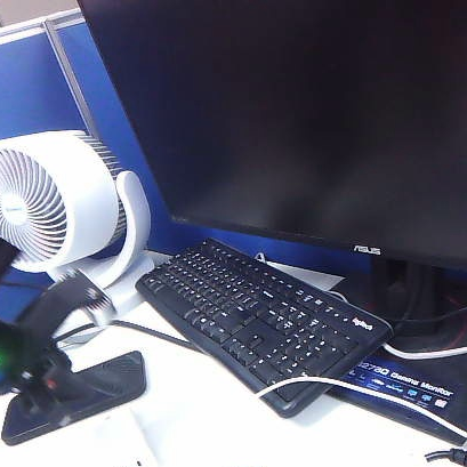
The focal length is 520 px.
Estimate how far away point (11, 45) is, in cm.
79.4
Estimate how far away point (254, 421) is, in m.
0.534
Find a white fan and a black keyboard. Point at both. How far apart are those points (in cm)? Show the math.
White fan: at (50, 191), depth: about 75.4 cm
Black keyboard: at (274, 328), depth: about 60.1 cm
Offset in the image plane: about 37.5 cm
Depth offset = 75.4 - 60.1 = 15.3 cm
Distance = sqrt(offset in the image plane^2 + depth offset^2) = sqrt(37.5^2 + 15.3^2) = 40.5 cm
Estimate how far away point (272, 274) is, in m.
0.707
